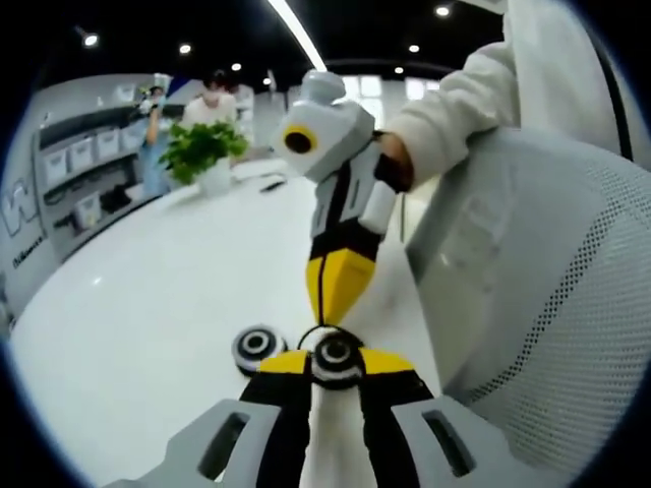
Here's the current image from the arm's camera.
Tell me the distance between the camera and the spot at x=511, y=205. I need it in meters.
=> 0.146 meters
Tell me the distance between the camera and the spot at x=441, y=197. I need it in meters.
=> 0.249 meters
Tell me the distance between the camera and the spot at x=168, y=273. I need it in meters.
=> 0.263 meters
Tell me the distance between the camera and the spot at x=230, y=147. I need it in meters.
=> 0.658 meters
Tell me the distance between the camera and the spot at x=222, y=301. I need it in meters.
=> 0.211 meters
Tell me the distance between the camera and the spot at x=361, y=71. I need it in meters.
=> 3.638 meters
